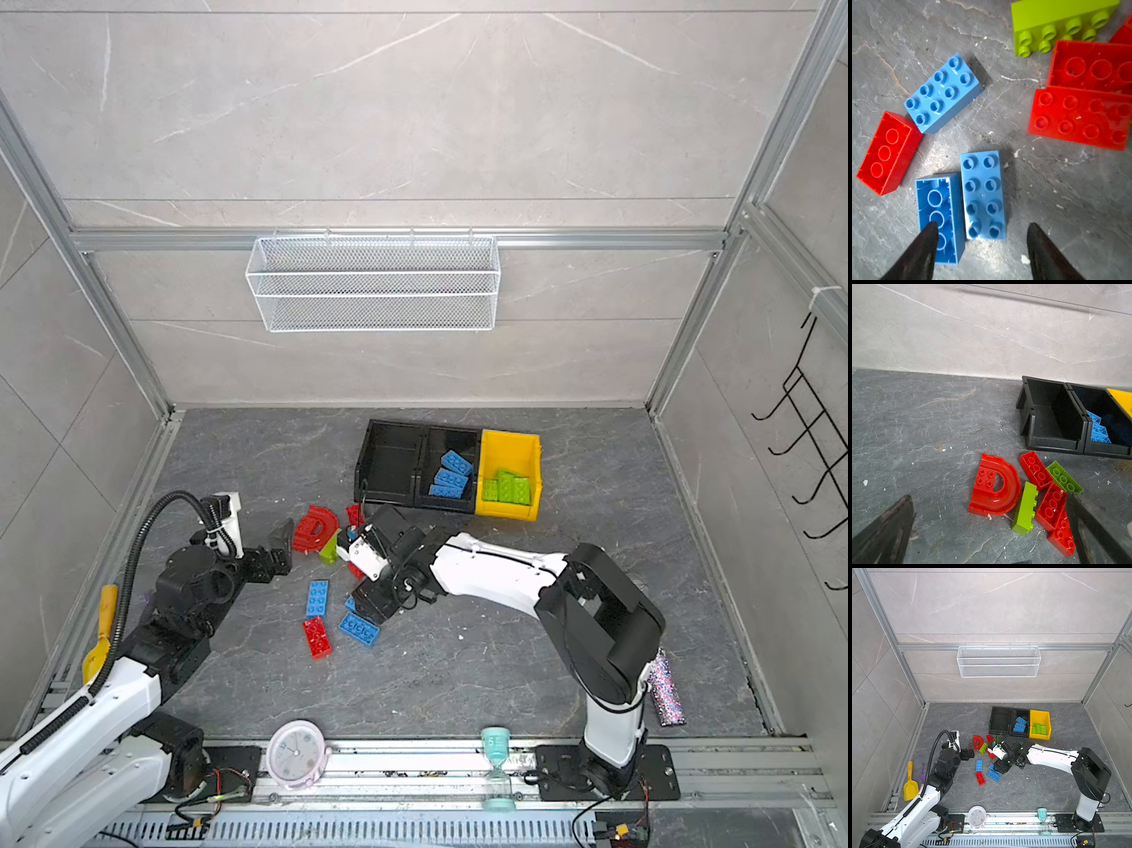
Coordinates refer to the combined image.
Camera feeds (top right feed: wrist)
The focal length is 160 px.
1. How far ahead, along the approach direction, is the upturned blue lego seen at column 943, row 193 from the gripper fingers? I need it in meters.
Looks like 0.036 meters.
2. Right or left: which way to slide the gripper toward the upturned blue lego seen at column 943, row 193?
For the upturned blue lego seen at column 943, row 193, it's left.
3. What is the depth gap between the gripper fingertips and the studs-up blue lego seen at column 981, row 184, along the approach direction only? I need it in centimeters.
Something like 3.3 centimeters.
